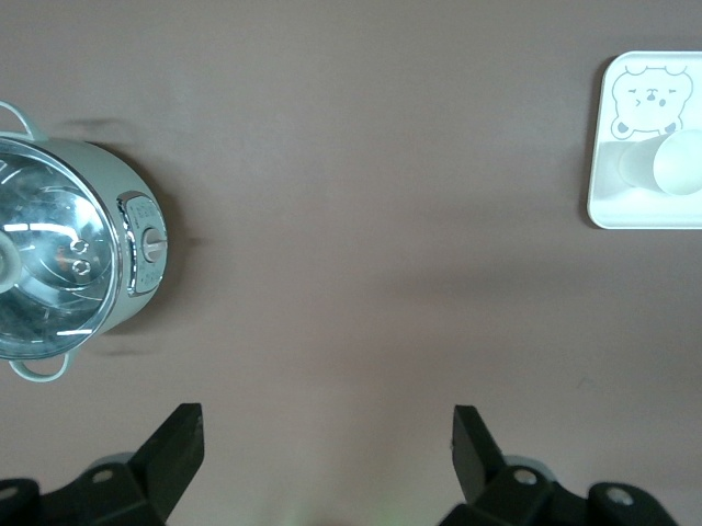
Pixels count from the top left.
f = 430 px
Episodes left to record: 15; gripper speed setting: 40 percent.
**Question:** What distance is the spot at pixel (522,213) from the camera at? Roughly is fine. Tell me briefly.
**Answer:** Close to 576 mm.

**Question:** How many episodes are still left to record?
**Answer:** There are 15 episodes left to record.

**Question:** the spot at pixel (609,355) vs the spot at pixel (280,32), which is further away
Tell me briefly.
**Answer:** The spot at pixel (609,355) is more distant.

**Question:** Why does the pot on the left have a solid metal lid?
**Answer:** It doesn't; the lid is see-through.

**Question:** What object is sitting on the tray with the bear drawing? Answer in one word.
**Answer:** Cup

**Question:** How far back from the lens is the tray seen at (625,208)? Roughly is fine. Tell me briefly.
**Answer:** Depth: 571 mm.

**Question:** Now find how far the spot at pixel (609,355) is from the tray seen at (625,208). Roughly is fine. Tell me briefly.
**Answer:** approx 216 mm

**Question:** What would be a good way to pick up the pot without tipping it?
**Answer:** Hold both side handles and keep it level.

